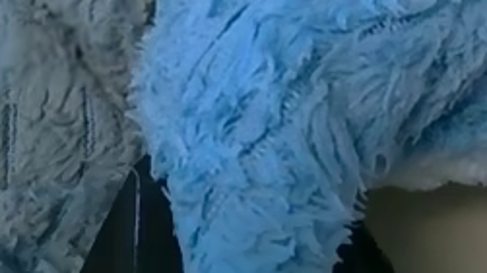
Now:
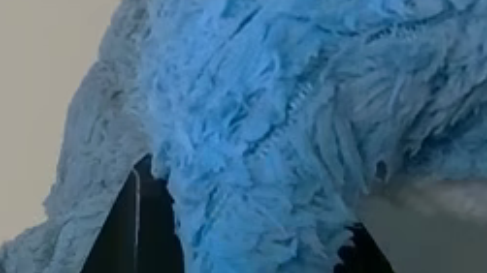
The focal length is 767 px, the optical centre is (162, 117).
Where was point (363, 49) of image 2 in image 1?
moved
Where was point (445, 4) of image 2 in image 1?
moved
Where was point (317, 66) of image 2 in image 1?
moved
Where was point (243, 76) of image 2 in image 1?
moved
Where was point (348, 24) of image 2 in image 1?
moved
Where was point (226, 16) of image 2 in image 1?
moved
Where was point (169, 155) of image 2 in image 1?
moved
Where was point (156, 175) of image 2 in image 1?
on the gripper
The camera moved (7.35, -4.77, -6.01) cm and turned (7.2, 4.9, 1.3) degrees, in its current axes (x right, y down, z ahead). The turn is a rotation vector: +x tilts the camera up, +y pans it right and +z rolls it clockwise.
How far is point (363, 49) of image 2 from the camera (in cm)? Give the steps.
Match in image 1: it moved, so can't triangulate
Estimated depth ~ 9.3 cm
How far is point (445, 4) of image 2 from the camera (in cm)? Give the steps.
Match in image 1: it moved, so can't triangulate
Estimated depth ~ 9.4 cm
